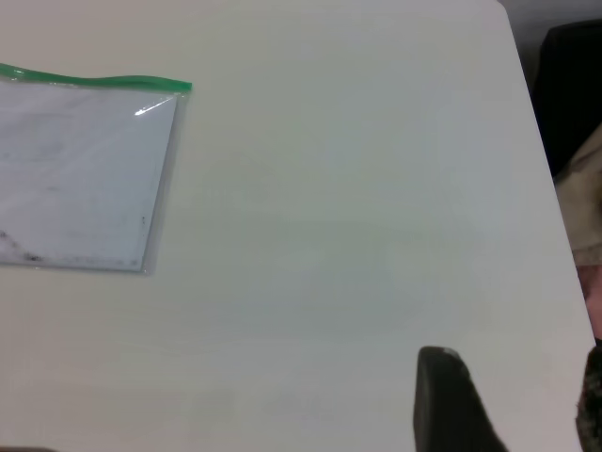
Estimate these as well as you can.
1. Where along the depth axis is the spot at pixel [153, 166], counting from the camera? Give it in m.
0.568 metres
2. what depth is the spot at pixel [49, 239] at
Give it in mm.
517 millimetres
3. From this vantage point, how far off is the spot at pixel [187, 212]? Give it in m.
0.548 metres
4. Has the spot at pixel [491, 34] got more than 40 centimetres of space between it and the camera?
Yes
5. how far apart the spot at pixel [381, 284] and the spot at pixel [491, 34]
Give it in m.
0.388 metres
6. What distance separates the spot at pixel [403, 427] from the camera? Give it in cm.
45.6 centimetres
